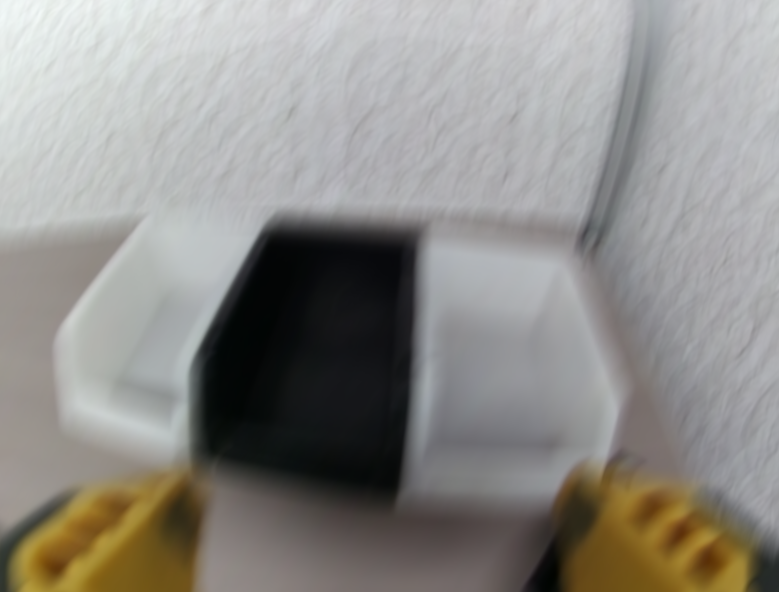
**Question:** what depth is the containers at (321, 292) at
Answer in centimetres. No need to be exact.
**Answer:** 33 cm.

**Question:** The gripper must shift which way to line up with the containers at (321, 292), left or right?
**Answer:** Left.

